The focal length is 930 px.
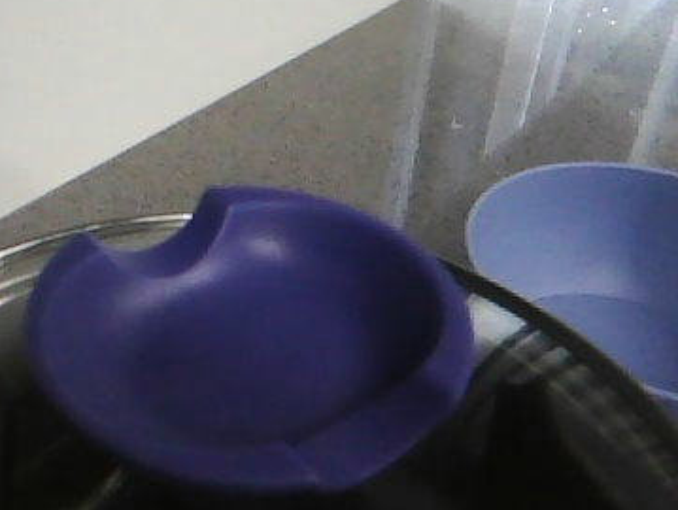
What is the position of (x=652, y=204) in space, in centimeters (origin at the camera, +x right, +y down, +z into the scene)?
(14.0, -2.3, 43.5)

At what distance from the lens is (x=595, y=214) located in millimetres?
437

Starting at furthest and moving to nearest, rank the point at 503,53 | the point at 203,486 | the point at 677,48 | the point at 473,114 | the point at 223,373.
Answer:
the point at 677,48
the point at 503,53
the point at 473,114
the point at 223,373
the point at 203,486

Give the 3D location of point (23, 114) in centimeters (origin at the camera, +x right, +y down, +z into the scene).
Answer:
(-15.0, -6.6, 42.8)

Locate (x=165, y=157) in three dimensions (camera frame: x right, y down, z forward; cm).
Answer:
(-9.6, -5.4, 50.7)

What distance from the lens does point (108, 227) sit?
220mm

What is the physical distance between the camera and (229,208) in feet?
0.491

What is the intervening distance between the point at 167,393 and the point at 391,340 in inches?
1.30

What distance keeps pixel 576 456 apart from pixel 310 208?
0.071m

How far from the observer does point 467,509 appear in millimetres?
153

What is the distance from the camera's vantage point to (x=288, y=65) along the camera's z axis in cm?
60.8

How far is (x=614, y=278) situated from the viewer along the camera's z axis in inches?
17.63

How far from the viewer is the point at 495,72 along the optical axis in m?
0.638

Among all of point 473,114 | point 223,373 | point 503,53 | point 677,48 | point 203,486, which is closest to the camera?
point 203,486

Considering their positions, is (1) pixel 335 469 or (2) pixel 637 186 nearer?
(1) pixel 335 469

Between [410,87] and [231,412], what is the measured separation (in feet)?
1.641

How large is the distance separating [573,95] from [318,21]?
175 mm

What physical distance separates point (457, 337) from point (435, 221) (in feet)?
1.197

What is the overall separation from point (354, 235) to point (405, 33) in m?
0.544

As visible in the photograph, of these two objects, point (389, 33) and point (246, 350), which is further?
point (389, 33)

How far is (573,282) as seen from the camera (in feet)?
1.453

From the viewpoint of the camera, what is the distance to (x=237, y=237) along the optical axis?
14.8 cm
